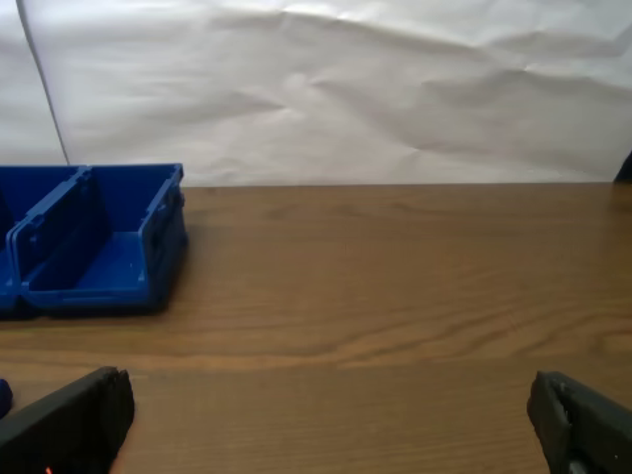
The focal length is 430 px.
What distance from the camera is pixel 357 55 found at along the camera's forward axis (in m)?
0.534

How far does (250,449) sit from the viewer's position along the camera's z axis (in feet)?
0.879

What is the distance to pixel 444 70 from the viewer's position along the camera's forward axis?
54.8 centimetres

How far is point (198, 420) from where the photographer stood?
0.287 metres

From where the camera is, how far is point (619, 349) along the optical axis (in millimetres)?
341

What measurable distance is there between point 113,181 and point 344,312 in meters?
0.284

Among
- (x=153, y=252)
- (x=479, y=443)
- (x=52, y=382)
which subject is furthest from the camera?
(x=153, y=252)

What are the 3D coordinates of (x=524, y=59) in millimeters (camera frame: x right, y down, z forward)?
(270, -229, 545)

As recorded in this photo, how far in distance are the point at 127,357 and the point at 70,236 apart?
0.146m

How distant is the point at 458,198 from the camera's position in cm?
59.6

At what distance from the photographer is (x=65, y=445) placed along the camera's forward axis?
75mm

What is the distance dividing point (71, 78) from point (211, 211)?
0.741ft

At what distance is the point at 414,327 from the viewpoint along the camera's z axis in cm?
36.5

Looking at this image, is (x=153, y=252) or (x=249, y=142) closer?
(x=153, y=252)

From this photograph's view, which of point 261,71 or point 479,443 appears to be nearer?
point 479,443

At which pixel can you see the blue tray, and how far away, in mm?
(48, 250), 376 mm

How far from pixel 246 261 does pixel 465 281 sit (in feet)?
0.734

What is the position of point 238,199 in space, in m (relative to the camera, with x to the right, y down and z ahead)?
(-0.103, -0.050, 0.585)
